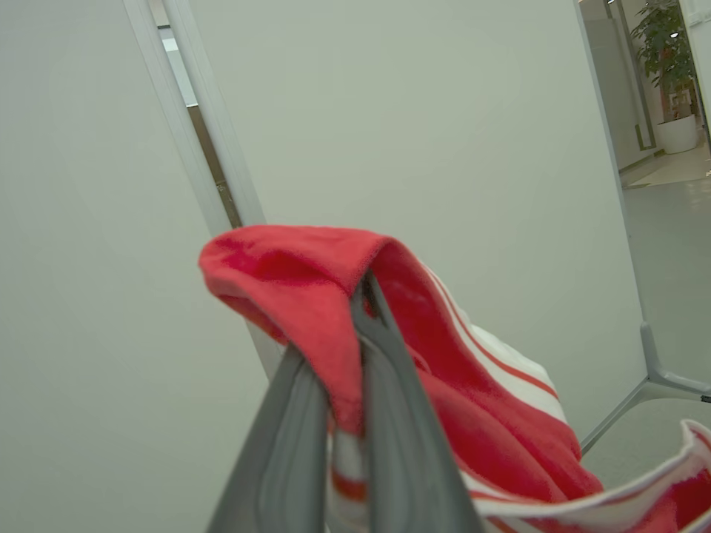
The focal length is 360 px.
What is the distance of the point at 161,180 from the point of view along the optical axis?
481mm

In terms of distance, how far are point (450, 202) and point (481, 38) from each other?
0.368 m

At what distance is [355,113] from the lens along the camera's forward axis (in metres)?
0.627

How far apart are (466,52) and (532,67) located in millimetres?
206

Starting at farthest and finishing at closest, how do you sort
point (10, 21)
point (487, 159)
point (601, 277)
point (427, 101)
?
1. point (601, 277)
2. point (487, 159)
3. point (427, 101)
4. point (10, 21)

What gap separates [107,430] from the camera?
1.515ft

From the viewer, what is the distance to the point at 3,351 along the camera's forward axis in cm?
40.3

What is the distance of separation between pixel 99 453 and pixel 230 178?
0.420 m

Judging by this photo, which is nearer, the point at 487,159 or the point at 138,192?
the point at 138,192

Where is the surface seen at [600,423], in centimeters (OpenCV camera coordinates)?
(64.3, 41.3, 98.2)

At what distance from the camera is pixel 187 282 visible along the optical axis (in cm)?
50.3

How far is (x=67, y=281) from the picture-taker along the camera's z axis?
434 mm

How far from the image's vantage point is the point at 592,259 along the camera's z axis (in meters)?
0.960

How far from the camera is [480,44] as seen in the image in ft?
2.496

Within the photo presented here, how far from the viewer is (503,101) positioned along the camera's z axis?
0.794 m

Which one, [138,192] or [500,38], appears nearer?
[138,192]

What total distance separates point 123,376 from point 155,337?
6.4 cm

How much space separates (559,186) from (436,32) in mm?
465

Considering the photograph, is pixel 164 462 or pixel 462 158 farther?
pixel 462 158

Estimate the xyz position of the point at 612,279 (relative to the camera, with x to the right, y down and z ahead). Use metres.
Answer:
(0.692, 0.035, 1.005)

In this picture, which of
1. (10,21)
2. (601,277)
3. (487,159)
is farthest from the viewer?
(601,277)

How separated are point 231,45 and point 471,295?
0.630 m

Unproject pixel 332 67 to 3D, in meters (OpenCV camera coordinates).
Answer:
(-0.040, -0.341, 0.603)
